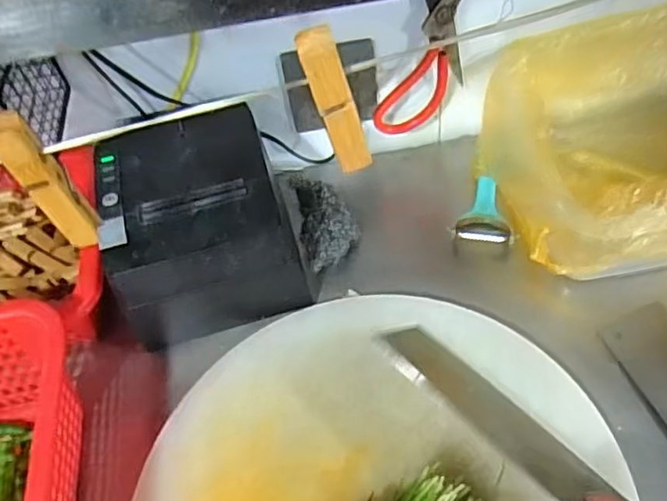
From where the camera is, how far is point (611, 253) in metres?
0.490

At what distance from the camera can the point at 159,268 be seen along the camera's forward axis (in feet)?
1.602

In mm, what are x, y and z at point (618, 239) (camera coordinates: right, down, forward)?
(227, -9, 468)

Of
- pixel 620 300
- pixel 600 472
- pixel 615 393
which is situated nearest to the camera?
pixel 600 472

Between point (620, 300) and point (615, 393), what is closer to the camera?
point (615, 393)

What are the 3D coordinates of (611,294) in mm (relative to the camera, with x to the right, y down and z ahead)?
(264, 42, 556)

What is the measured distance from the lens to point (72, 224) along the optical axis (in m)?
0.246

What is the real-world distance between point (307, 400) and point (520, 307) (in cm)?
22.6

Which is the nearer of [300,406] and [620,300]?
[300,406]

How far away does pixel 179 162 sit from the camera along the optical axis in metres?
0.538

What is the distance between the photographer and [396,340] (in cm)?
50.9

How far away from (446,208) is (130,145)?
1.185ft

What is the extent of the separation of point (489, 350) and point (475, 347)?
0.040 feet

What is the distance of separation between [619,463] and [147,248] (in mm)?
394

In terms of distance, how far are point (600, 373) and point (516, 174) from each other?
20.0 centimetres

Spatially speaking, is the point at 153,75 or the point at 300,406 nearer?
the point at 300,406

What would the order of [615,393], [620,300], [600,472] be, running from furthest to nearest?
[620,300] → [615,393] → [600,472]

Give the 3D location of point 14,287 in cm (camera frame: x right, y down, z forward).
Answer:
(-29.0, 3.4, 58.2)

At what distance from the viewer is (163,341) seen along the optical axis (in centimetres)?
56.2

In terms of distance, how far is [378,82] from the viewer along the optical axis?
23.39 inches

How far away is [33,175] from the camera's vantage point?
0.225 meters

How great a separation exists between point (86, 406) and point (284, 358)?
18.6 cm

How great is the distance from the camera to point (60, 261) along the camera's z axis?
589 mm
